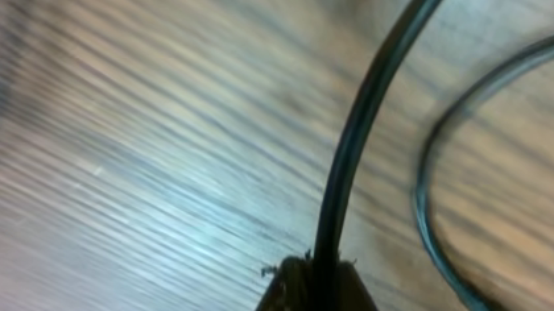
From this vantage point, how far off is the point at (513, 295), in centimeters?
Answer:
approx. 14 cm
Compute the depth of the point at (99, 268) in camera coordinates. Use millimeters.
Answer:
approx. 167 mm
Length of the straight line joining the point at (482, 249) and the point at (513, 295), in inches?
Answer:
approx. 1 in
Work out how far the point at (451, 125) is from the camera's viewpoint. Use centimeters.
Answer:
approx. 12 cm
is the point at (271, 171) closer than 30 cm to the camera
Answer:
yep
